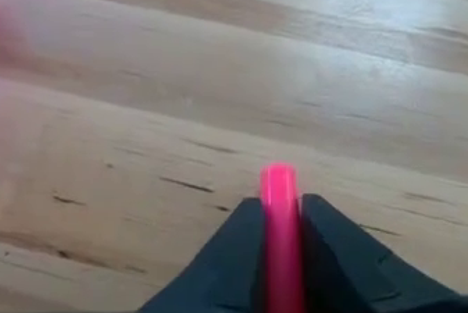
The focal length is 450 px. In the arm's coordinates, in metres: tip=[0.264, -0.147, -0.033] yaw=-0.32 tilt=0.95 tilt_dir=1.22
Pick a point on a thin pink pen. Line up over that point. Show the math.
Thin pink pen: pixel (278, 214)
Where the gripper would land: (274, 216)
Error right in the picture ~ -0.002 m
Error up in the picture ~ -0.005 m
Picture right, in the arm's axes = (cos(yaw), sin(yaw)) = (cos(-0.32), sin(-0.32)) = (0.949, -0.315)
Picture up, in the arm's axes = (-sin(yaw), cos(yaw)) = (0.315, 0.949)
Move = error right * picture right + error up * picture up = -0.002 * (0.949, -0.315) + (-0.005) * (0.315, 0.949) = (-0.003, -0.004) m
Target = tip + move = (0.264, -0.147) + (-0.003, -0.004) = (0.261, -0.151) m
Length of the move = sqrt((-0.003)**2 + (-0.004)**2) = 0.005 m
Lined up before moving (within 0.02 m)? 0.005 < 0.02, so yes
